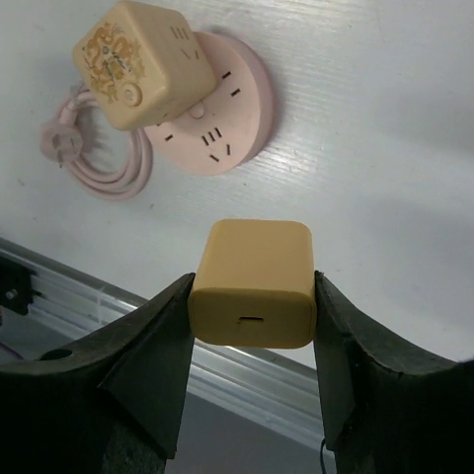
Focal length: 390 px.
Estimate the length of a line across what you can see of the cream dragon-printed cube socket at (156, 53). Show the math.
True size ≈ 7.3 cm
Opposite edges: (94, 92), (192, 32)
Apparent size = sqrt((192 - 94)^2 + (92 - 32)^2) = 115 px
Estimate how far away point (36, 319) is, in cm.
49.7
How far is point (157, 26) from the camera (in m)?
0.220
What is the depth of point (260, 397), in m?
0.407
